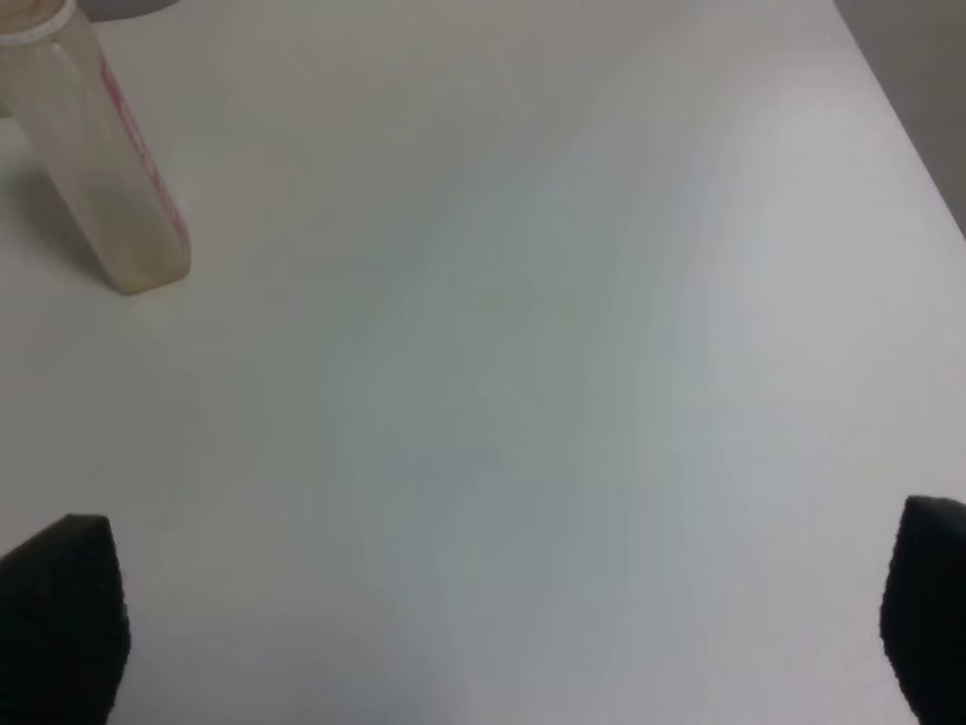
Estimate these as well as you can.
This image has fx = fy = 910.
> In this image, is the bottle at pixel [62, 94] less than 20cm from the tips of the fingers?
nope
